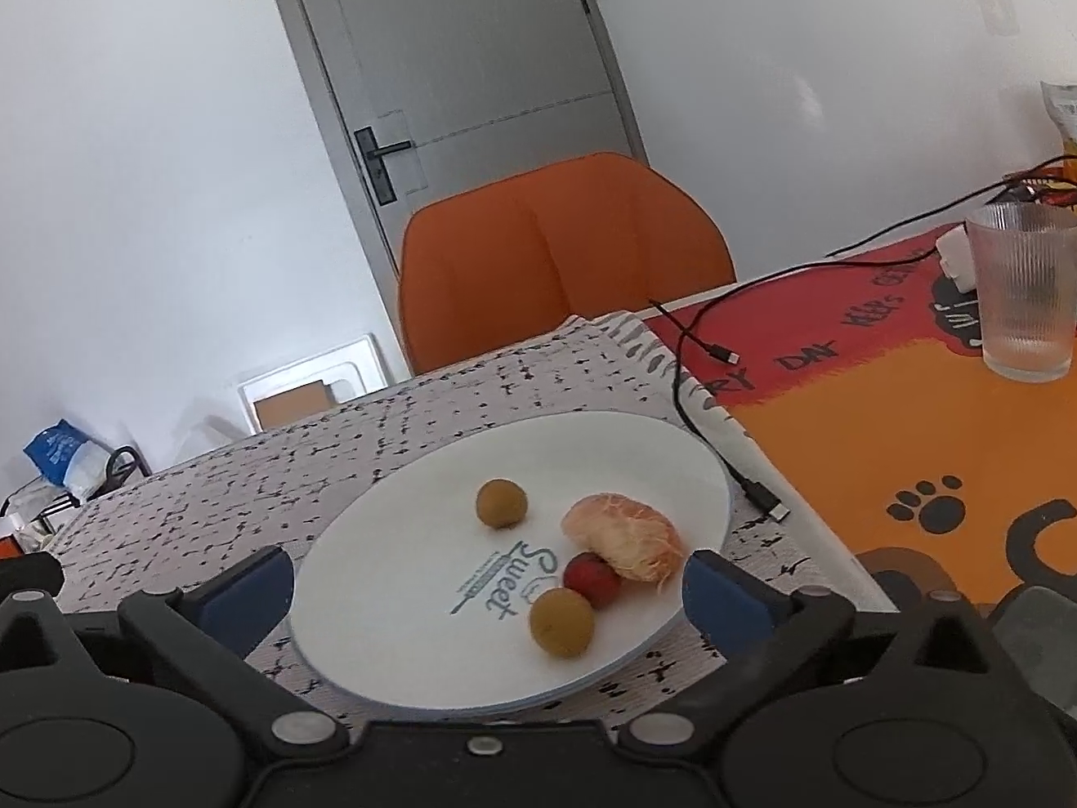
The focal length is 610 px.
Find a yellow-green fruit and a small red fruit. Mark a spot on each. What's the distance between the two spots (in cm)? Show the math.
Yellow-green fruit: pixel (560, 618), depth ~ 22.2 cm
Small red fruit: pixel (587, 573), depth ~ 23.8 cm
Difference in the image plane ~ 1.8 cm
Depth difference = 23.8 - 22.2 = 1.6 cm
Straight-line distance = sqrt(difference in the image plane**2 + depth difference**2) = sqrt(1.8**2 + 1.6**2) = 2.4 cm
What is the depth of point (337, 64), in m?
1.529
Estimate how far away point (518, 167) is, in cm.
168.4
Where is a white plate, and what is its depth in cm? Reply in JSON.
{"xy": [396, 614], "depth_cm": 28.1}
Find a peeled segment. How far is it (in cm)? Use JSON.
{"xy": [628, 533], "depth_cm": 24.8}
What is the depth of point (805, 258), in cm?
104.4
